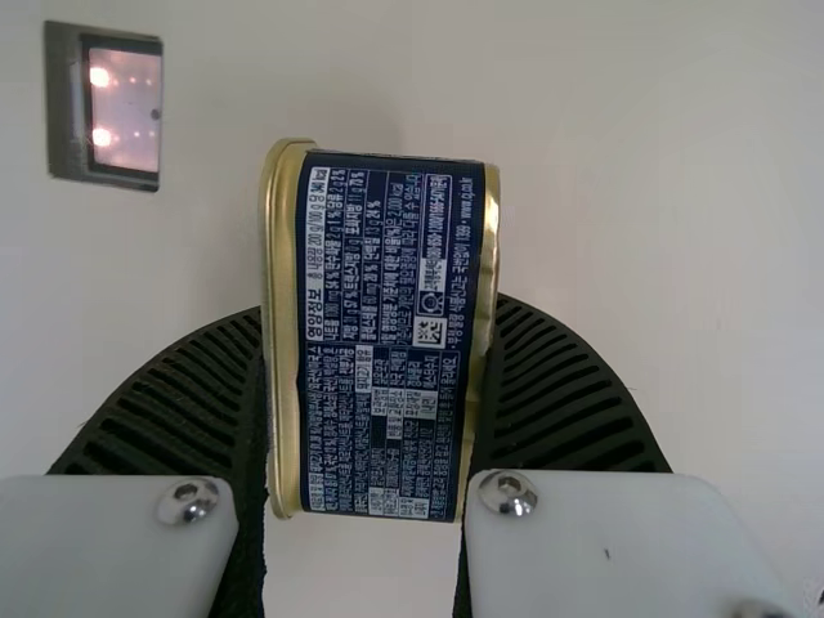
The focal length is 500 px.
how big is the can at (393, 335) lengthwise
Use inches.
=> 3.2
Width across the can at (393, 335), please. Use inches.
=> 1.9
